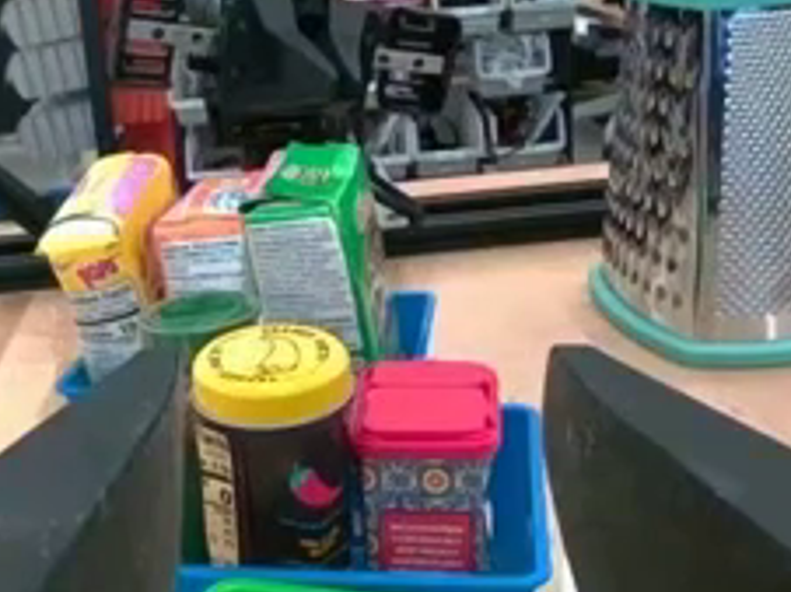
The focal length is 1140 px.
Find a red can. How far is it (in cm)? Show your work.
Pixel: (428, 401)
Opposite edges: (362, 465), (491, 465)
Apparent size = 491 - 362 = 129 px
Physical size ~ 3.9 cm
Depth = focal length * physical size / apparent size = 1140 * 3.9 / 129 = 34.5 cm
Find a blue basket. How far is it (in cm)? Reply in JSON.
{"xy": [411, 303], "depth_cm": 53.8}
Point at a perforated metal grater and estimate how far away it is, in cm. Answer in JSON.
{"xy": [729, 239], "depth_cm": 55.0}
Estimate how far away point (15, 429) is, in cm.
56.8
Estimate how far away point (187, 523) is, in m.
0.368
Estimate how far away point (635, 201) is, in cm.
60.3
